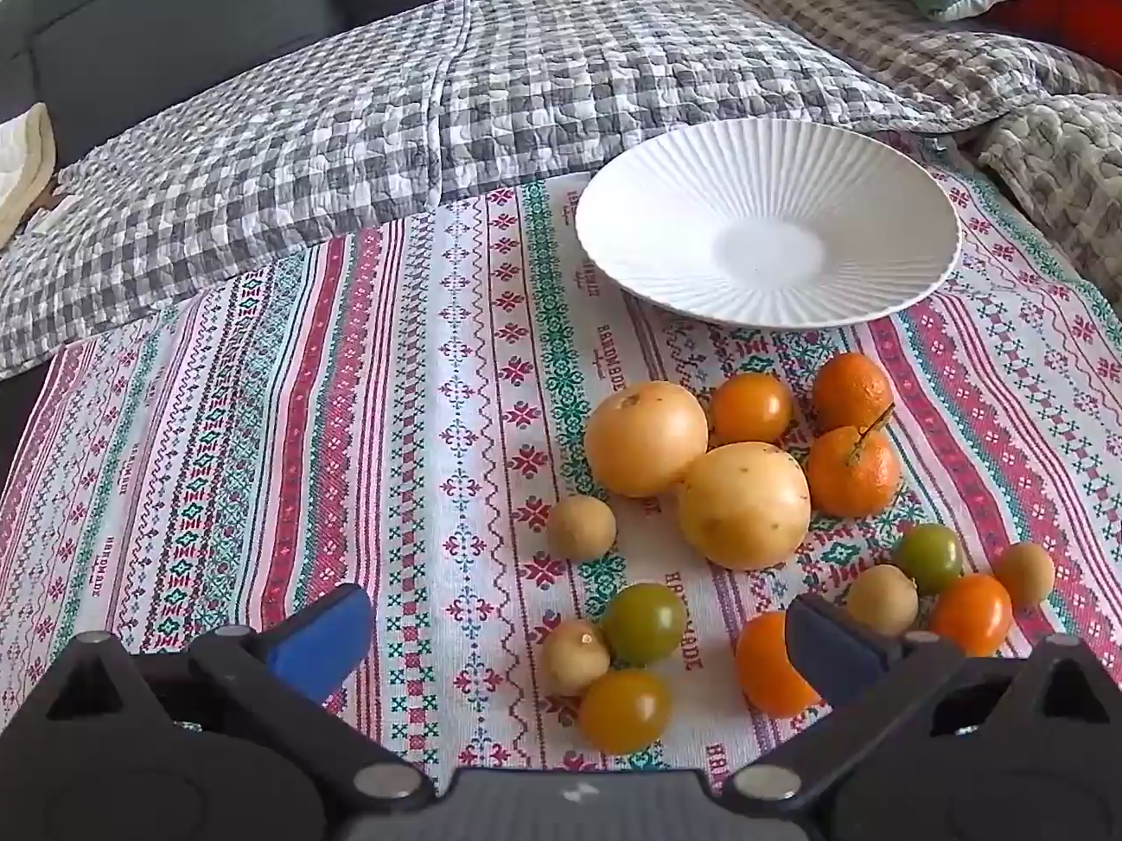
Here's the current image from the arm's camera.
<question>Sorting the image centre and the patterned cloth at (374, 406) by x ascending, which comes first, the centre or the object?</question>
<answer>the object</answer>
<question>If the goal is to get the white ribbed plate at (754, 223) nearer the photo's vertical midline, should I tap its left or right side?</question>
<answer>right</answer>
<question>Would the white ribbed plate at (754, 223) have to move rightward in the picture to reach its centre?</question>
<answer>no</answer>
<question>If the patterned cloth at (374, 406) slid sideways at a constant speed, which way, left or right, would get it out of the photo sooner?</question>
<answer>left</answer>
